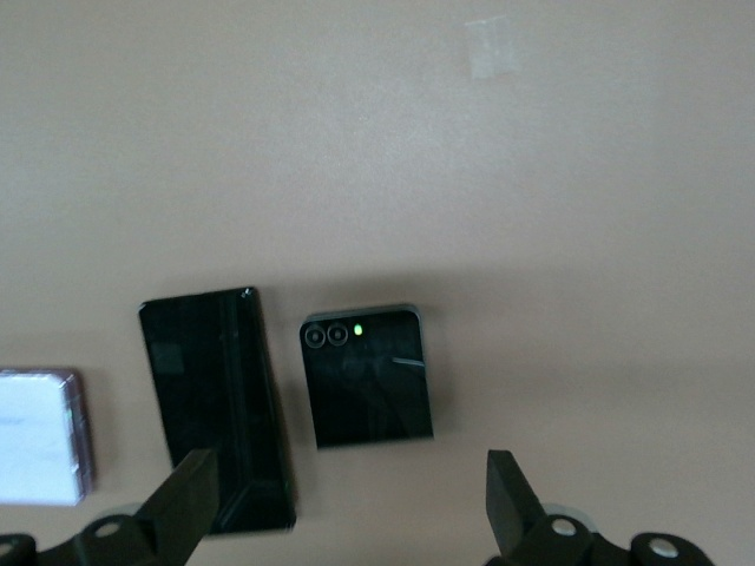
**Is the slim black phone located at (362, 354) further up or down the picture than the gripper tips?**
up

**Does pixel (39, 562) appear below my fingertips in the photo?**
yes

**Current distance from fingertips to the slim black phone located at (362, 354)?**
10.8 cm

